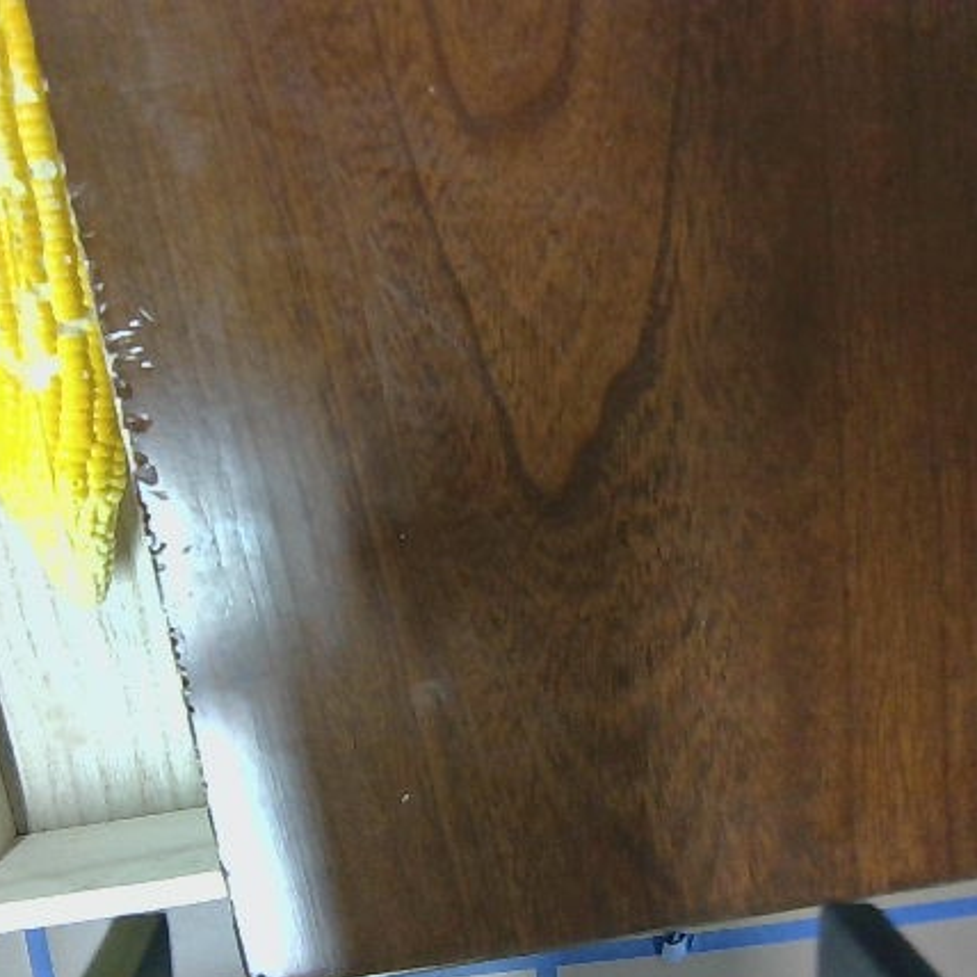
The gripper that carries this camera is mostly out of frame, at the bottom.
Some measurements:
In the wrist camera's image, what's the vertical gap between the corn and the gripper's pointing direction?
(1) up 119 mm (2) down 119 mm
(1)
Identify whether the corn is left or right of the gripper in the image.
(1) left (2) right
(1)
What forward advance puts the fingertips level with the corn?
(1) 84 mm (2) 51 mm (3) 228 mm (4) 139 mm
(4)
